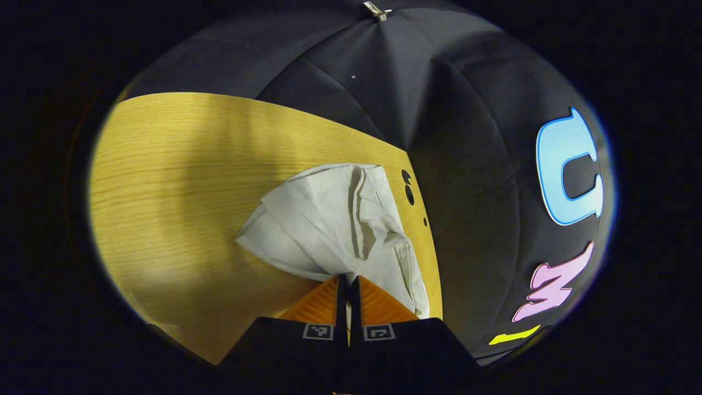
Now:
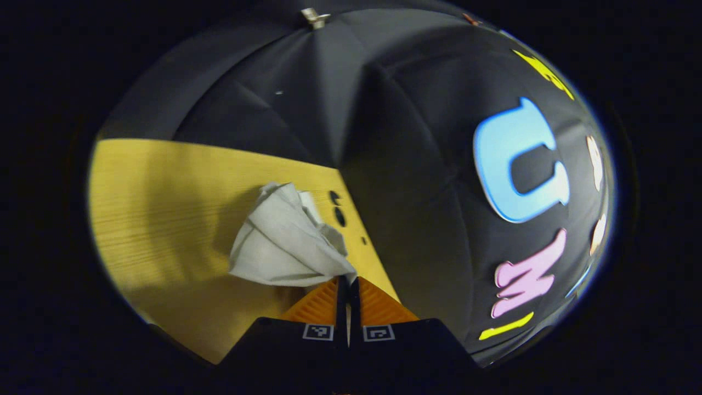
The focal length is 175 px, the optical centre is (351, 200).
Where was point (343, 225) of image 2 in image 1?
[412, 203]
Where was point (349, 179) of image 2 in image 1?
[416, 163]
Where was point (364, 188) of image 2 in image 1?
[433, 173]
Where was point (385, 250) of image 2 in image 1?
[442, 236]
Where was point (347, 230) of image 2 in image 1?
[414, 208]
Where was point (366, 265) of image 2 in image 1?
[426, 246]
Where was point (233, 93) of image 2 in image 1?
[306, 73]
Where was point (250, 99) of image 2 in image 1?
[324, 80]
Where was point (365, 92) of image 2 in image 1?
[437, 83]
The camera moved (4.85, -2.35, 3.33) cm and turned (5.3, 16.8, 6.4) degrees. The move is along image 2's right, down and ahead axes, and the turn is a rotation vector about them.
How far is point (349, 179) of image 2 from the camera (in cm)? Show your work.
In image 1: (416, 163)
Lens distortion: too large to triangulate
Estimated depth ≈ 52.7 cm
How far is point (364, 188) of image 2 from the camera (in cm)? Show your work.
In image 1: (433, 173)
Lens distortion: too large to triangulate
Estimated depth ≈ 50.2 cm
